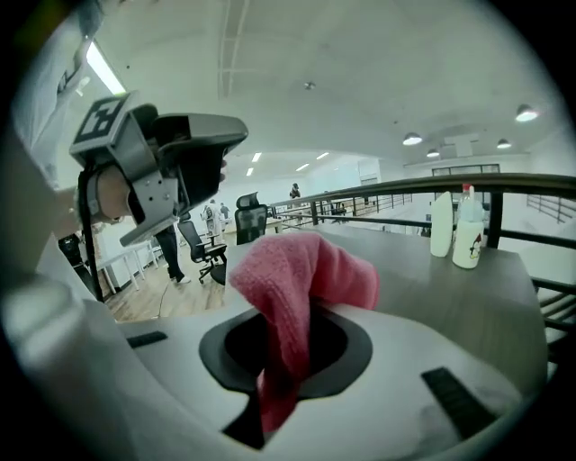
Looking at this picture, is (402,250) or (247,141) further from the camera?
(247,141)

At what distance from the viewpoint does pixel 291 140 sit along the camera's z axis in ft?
8.937

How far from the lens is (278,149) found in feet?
8.871

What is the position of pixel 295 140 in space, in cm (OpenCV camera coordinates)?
(14.2, -196.6, 276.7)

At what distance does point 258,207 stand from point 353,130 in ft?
12.274

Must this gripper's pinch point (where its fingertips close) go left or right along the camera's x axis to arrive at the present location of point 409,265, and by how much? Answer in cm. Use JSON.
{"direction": "right", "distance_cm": 36.8}

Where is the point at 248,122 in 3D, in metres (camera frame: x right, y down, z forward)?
(-0.815, -2.135, 2.277)

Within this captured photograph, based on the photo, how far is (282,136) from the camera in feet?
8.624

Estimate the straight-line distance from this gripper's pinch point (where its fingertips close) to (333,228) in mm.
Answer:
874

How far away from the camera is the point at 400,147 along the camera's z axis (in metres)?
4.011

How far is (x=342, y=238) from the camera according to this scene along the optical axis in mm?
684

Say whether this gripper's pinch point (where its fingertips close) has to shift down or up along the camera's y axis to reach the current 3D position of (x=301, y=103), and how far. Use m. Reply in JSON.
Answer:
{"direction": "up", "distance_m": 2.918}

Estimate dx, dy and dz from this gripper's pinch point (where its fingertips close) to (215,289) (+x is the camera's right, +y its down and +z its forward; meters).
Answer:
(-1.043, 0.823, 1.598)

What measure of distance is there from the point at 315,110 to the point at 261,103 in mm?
1293

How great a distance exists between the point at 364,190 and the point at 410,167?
6698 mm

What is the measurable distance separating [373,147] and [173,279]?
6.309 m

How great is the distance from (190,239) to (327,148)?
11.625 feet

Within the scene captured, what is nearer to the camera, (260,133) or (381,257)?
(381,257)

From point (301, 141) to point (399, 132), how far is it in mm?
3918

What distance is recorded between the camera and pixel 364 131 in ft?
10.722

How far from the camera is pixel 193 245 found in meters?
1.818

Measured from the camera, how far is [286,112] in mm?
2465

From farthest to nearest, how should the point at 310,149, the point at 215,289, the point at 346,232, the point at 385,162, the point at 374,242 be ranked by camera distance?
the point at 385,162, the point at 310,149, the point at 215,289, the point at 346,232, the point at 374,242

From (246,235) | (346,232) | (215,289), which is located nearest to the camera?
(346,232)

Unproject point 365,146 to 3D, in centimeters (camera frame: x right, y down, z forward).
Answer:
(233.4, -249.4, 347.2)

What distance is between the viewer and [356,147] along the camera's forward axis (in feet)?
11.077

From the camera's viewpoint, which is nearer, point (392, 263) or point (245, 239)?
point (392, 263)
